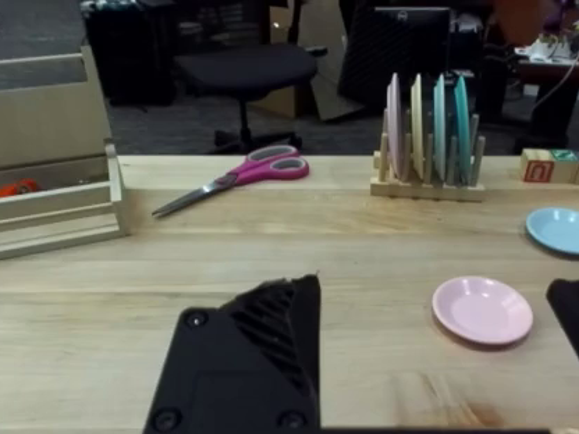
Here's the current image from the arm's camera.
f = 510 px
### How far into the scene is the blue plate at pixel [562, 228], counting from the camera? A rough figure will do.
About 52 centimeters.

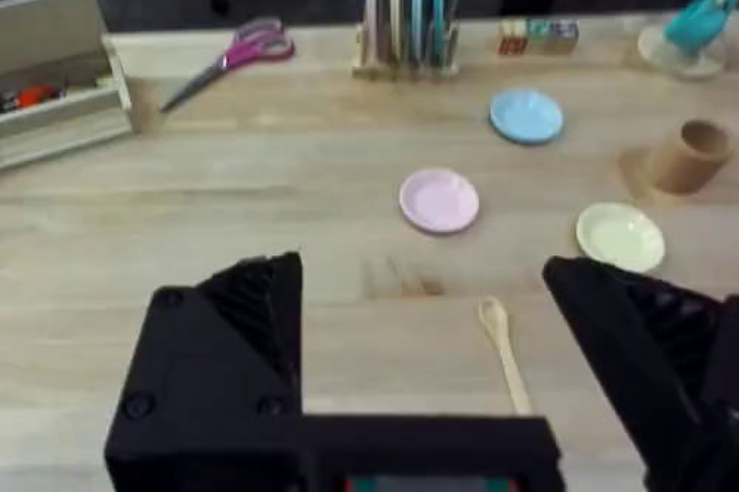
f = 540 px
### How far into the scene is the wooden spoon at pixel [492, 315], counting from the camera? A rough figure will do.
About 49 centimeters.

